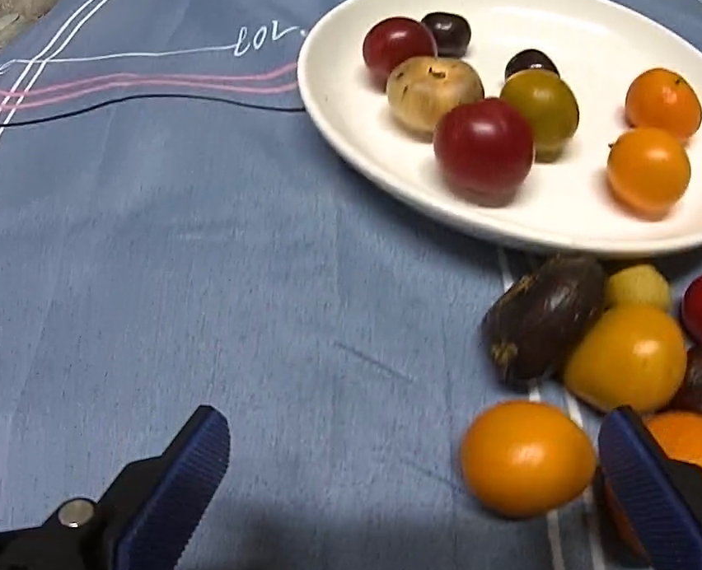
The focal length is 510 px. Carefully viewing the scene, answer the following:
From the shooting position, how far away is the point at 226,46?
311mm

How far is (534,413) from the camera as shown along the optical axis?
0.129 m

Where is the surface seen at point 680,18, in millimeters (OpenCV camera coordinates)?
(291, -243, 340)

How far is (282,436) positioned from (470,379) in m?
0.066

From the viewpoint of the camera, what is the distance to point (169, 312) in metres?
0.189

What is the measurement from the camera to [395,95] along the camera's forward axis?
22.2cm

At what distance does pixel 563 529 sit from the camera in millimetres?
134

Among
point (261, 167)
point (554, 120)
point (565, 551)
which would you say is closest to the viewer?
point (565, 551)

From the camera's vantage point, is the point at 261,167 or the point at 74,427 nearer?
the point at 74,427

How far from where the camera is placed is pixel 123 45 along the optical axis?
323mm

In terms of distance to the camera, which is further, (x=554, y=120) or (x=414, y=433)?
(x=554, y=120)

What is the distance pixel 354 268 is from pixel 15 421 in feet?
0.497

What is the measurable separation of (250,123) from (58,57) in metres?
0.204

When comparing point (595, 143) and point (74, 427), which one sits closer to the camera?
point (74, 427)

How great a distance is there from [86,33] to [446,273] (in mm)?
357

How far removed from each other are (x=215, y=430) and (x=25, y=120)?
28.0 cm

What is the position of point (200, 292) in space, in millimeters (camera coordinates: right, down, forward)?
(-59, 3, 193)

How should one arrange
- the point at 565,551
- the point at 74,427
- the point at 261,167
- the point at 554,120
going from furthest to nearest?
1. the point at 261,167
2. the point at 554,120
3. the point at 74,427
4. the point at 565,551

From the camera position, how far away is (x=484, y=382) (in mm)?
167

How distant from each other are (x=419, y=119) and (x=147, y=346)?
15.1cm

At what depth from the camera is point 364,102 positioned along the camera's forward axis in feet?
0.828

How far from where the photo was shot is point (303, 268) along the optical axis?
0.197m

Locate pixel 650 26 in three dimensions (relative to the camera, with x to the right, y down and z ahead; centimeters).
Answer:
(19.8, -17.7, 26.7)
